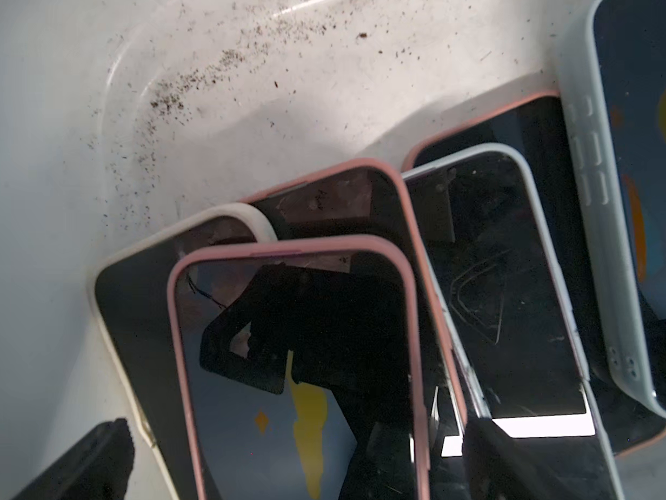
Prompt: What's the left/right, up/down, in/out move that gets the jaws onto the pink-cased phone at pixel (321, 247)?
Response: Right 7 mm, up 29 mm, forward 35 mm.

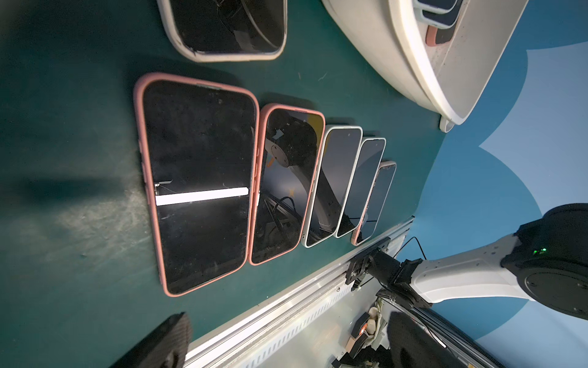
Prompt: What's the left/right, up/down, in/out move that gets the jaws onto the pink-cased phone at pixel (152, 77)?
Response: Left 70 mm, up 93 mm, forward 57 mm.

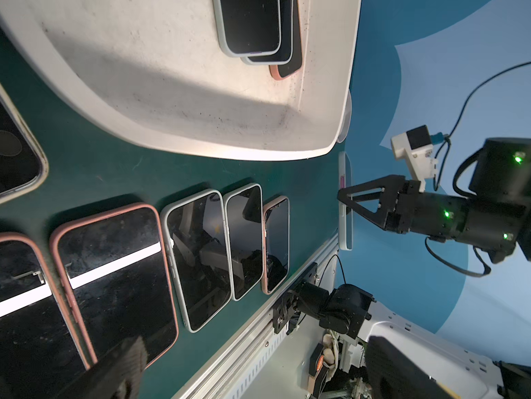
Prompt: What's the left/right, up/down, in/out move that gets the jaws onto the top phone at pixel (245, 7)?
Response: Left 10 mm, up 151 mm, forward 221 mm.

